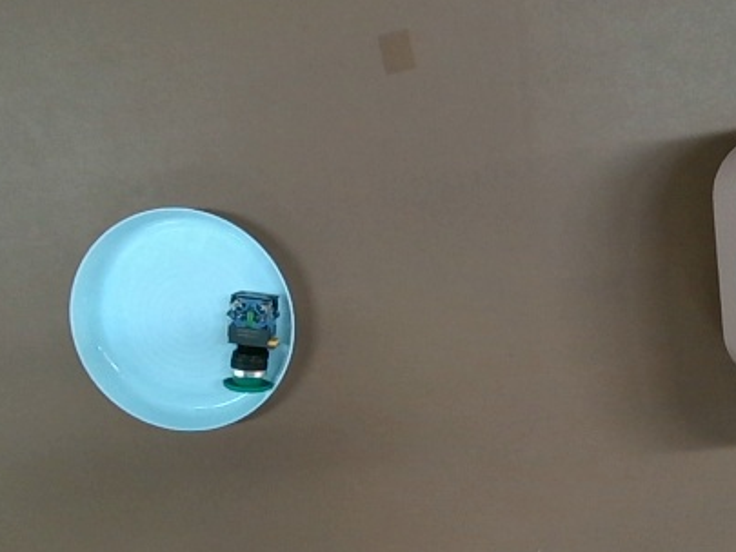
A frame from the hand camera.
[request] How wide must the gripper open to fit around the plate @ (x=155, y=284), in inches? Round it. Format: JSON
[reply] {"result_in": 7}
